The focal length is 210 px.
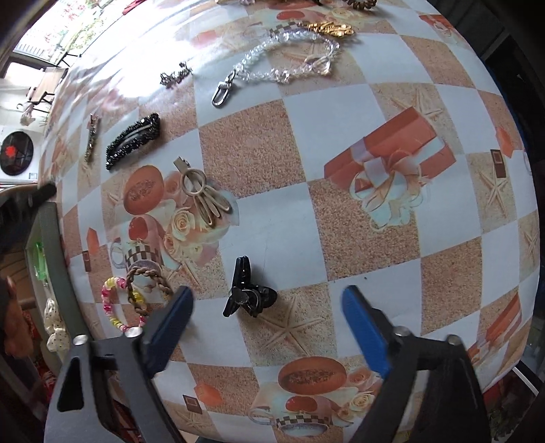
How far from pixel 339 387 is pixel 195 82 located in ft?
0.91

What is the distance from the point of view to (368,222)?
0.12 meters

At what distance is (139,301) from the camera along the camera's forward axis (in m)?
0.16

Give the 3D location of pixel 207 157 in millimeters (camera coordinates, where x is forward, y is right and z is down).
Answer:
(140, -43, -54)

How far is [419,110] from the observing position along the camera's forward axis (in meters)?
0.10

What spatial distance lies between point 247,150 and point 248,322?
0.390ft

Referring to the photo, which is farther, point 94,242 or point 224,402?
point 94,242

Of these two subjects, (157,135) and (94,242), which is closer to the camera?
(157,135)

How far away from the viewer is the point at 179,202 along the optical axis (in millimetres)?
146

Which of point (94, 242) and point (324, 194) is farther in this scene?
point (94, 242)

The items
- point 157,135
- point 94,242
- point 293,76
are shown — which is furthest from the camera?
point 94,242

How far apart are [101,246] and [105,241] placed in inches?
0.40

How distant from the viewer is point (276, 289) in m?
0.13

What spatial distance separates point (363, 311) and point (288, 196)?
80 millimetres

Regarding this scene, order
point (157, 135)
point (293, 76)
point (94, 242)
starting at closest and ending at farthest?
point (293, 76)
point (157, 135)
point (94, 242)

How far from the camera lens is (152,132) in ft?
0.47

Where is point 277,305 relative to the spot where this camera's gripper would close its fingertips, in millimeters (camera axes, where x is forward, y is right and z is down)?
(5, 6, 12)

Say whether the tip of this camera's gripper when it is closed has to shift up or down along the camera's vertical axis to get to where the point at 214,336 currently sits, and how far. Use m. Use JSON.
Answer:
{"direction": "down", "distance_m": 0.044}

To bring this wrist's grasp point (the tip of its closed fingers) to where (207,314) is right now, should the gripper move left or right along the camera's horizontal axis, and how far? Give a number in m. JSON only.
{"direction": "left", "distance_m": 0.046}

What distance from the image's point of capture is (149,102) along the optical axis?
0.495 feet

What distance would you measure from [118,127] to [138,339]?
0.21 meters

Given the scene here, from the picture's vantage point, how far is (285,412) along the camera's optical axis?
135 millimetres

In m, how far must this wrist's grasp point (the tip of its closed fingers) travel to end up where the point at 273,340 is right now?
0.04

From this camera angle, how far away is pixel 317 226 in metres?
0.13

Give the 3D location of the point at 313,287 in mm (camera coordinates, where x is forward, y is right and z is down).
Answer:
(129, 29, 35)

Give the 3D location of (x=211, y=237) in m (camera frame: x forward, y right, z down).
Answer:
(0.142, -0.039, 0.003)
